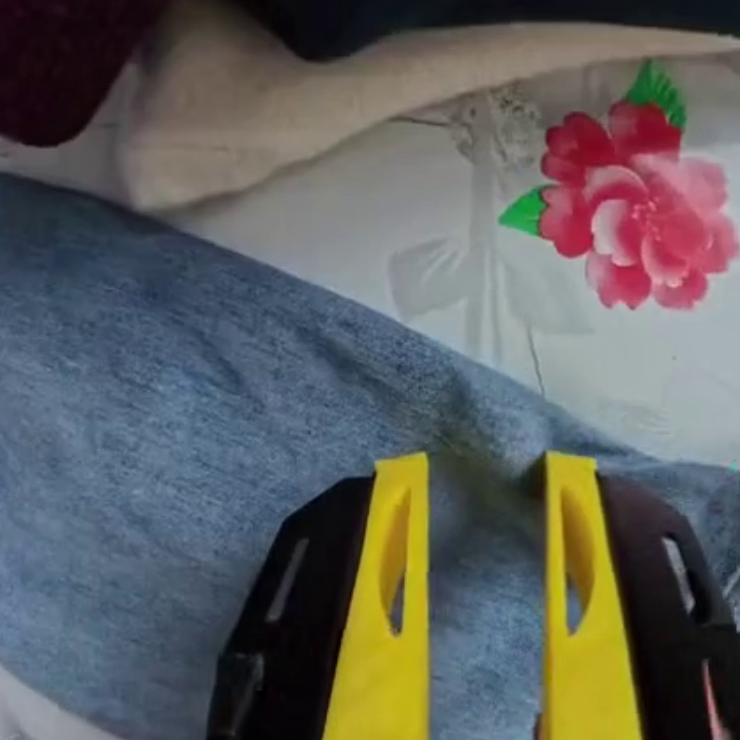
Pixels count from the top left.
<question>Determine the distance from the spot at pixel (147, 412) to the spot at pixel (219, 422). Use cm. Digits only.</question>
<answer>4</answer>
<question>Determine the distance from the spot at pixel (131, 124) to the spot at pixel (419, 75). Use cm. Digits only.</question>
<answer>11</answer>
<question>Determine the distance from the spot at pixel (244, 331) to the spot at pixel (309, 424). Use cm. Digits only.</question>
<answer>5</answer>
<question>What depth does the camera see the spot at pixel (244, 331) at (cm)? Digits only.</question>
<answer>22</answer>
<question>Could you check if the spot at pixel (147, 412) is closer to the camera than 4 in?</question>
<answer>No</answer>
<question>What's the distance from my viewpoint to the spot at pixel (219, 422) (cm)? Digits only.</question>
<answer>22</answer>
